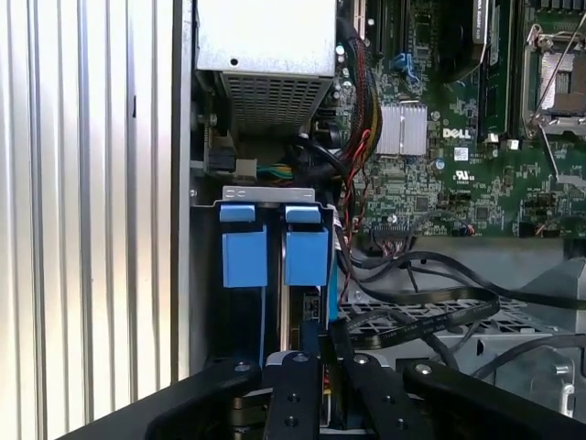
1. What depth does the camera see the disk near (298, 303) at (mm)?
183 millimeters
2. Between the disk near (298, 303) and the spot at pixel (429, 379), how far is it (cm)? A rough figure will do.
10 centimeters
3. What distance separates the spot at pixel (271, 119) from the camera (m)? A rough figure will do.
0.24 meters
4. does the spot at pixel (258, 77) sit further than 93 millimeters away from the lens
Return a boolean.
True
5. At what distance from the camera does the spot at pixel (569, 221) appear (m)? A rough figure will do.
0.34 meters
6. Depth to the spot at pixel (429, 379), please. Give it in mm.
91 millimeters
